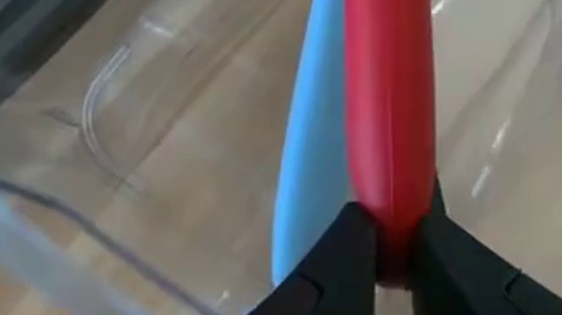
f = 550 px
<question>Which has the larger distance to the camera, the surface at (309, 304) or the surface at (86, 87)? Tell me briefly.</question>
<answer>The surface at (86, 87) is the farther one.</answer>
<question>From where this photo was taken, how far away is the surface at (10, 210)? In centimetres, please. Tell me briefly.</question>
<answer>Around 19.9 centimetres.</answer>
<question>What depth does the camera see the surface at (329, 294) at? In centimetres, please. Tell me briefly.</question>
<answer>6.9 centimetres, roughly.</answer>
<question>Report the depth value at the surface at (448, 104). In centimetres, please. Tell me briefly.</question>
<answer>Roughly 20.5 centimetres from the viewpoint.</answer>
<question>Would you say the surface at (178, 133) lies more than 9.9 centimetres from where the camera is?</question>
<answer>Yes.</answer>
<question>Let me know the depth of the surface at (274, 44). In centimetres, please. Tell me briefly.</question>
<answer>Looks like 21.0 centimetres.</answer>
